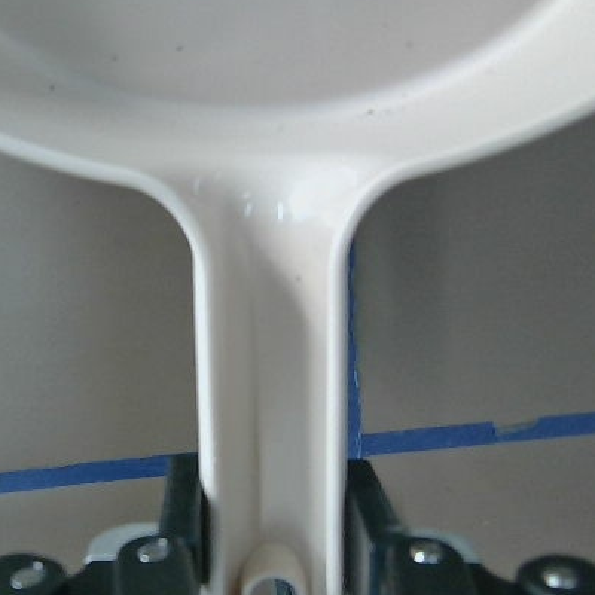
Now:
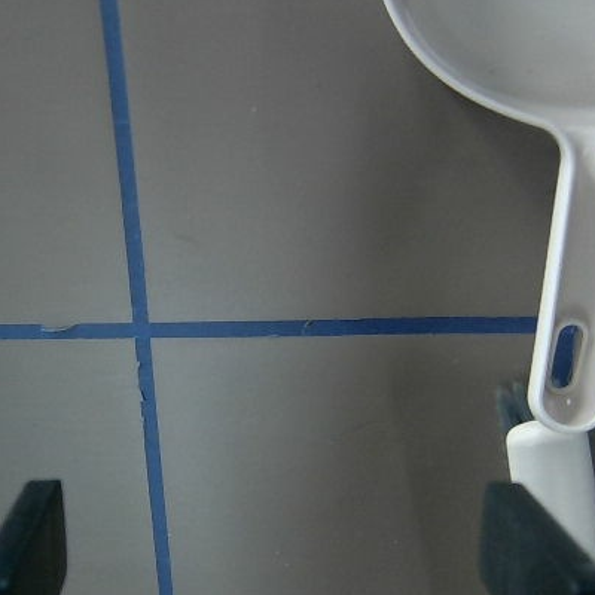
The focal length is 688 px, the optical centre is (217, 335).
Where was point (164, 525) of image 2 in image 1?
out of view
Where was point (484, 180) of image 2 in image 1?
hidden
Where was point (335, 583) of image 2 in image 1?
out of view
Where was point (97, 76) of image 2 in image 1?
out of view
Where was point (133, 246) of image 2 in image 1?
out of view
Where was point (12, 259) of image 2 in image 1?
out of view
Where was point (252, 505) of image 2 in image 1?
out of view
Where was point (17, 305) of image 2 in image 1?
out of view
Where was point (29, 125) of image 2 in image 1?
out of view
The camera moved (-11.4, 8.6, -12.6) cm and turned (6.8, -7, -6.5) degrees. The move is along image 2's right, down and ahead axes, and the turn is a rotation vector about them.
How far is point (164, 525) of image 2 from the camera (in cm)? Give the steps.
Same point in image 1: out of view, so can't triangulate
Depth ~ 44.1 cm
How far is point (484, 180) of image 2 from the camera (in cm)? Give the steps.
Same point in image 1: hidden, so can't triangulate
Depth ~ 36.1 cm
